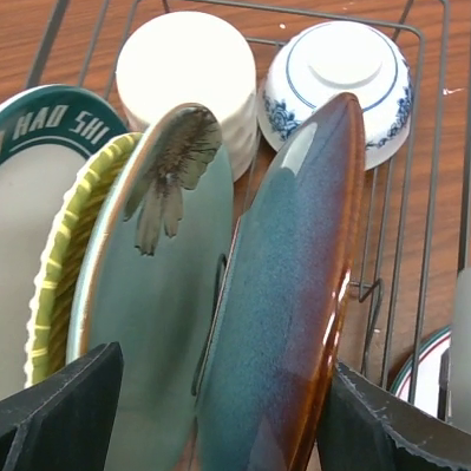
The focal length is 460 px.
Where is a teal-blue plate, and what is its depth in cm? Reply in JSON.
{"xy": [285, 313], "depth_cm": 12.7}
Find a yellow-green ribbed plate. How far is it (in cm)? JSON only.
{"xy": [54, 289], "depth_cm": 15.1}
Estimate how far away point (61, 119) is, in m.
0.21
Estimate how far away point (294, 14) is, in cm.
40.7
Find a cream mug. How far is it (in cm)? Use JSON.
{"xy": [190, 65], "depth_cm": 26.6}
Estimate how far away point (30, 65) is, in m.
0.40
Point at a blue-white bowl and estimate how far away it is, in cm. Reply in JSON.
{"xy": [338, 71], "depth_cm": 29.5}
